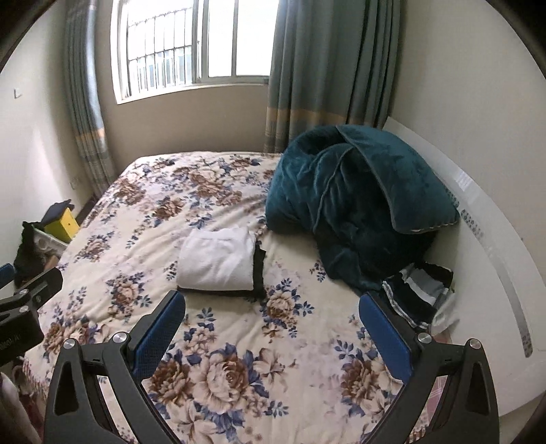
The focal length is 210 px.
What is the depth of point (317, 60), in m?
1.111
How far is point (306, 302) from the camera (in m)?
0.790
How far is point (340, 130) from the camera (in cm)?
102.9
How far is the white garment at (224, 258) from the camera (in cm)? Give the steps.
Actual size ≈ 29.5 cm
Endpoints: (178, 257), (253, 259)
Size in pixels = sqrt((253 - 178)^2 + (259 - 257)^2) = 75 px
Distance = focal length * actual size / size in pixels = 210 * 29.5 / 75 = 82.6 cm
